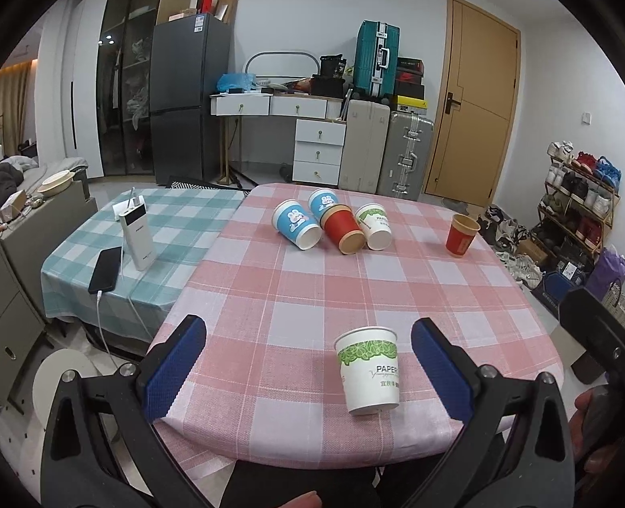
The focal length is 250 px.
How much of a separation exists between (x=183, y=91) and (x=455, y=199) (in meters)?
2.91

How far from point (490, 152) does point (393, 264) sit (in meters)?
2.76

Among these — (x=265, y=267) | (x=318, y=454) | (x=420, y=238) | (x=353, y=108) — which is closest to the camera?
(x=318, y=454)

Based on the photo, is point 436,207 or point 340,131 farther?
point 340,131

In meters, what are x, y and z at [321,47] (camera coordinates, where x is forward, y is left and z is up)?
(1.577, -0.085, 1.784)

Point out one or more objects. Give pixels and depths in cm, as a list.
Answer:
- table (274, 315): 33.9 cm

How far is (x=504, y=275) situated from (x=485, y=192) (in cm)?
263.5

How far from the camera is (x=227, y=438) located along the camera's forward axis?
7.46 inches

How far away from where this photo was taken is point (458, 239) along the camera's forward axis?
1.608 feet

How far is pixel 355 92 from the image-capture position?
150.6 cm

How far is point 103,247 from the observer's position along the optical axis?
52.8 cm

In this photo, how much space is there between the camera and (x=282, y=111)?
5.058 feet

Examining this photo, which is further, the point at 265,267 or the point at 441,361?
the point at 265,267

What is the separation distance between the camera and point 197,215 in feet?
2.38

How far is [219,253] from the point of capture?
0.44 meters

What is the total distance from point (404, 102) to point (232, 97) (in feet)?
4.28

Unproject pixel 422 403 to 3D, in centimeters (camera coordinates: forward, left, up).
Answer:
(23.7, -13.4, -18.3)

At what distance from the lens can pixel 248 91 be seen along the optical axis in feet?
4.97
